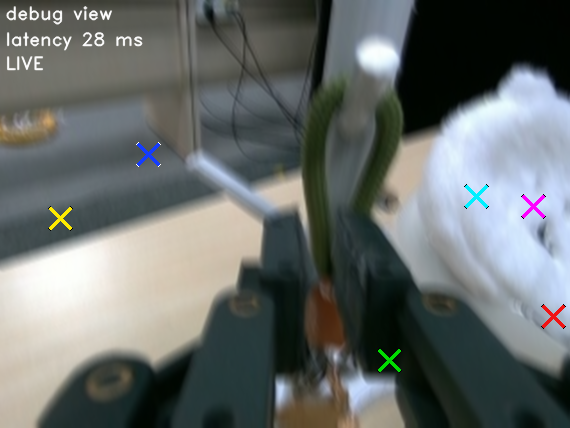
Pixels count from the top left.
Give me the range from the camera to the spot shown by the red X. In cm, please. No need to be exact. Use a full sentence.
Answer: The spot shown by the red X sits 19 centimetres from the camera.
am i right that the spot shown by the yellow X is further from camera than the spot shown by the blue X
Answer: no
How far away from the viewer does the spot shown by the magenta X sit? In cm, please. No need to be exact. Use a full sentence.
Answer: The scene depth at the spot shown by the magenta X is 20 centimetres.
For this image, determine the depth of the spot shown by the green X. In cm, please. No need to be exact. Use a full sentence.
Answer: The distance between the lens and the spot shown by the green X is 8 centimetres.
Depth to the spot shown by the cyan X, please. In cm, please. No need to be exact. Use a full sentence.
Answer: The scene depth at the spot shown by the cyan X is 18 centimetres.
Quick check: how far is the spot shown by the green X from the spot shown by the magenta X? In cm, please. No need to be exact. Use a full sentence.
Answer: The estimated distance from the spot shown by the magenta X to the spot shown by the green X is 17 centimetres.
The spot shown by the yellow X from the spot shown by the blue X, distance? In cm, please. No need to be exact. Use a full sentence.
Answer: The vector from the spot shown by the yellow X to the spot shown by the blue X has a length of 53 centimetres.
